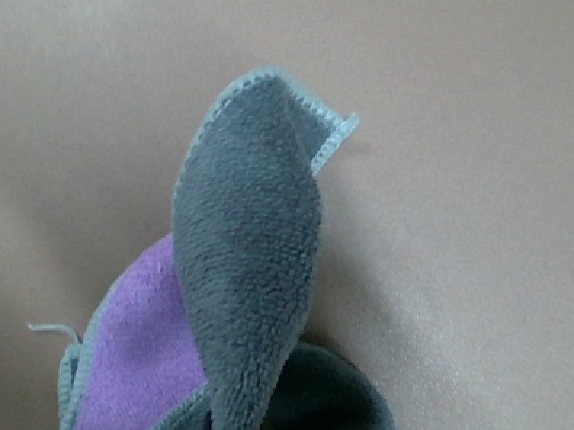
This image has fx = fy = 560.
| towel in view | Yes. |
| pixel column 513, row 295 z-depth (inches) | 9 |
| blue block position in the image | Not in frame. |
